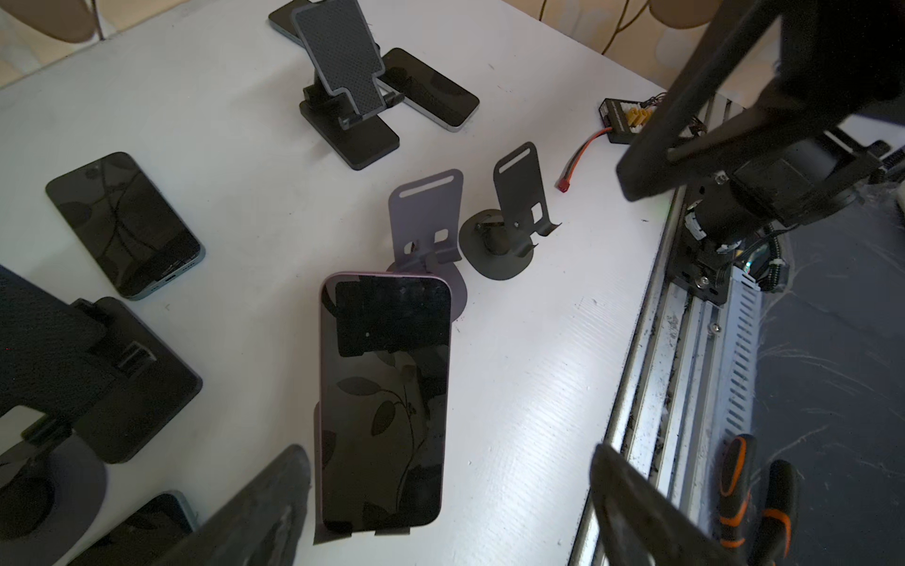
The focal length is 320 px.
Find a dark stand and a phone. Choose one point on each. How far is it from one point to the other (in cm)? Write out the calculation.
Dark stand: pixel (495, 234), depth: about 35.0 cm
Phone: pixel (139, 242), depth: about 28.7 cm
Gap across the image: about 33.3 cm
Depth gap = 35.0 - 28.7 = 6.3 cm
Total distance = sqrt(gap across the image^2 + depth gap^2) = sqrt(33.3^2 + 6.3^2) = 33.9 cm
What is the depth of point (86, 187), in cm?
29.9
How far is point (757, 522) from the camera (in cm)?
27.2
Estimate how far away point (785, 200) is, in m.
0.308
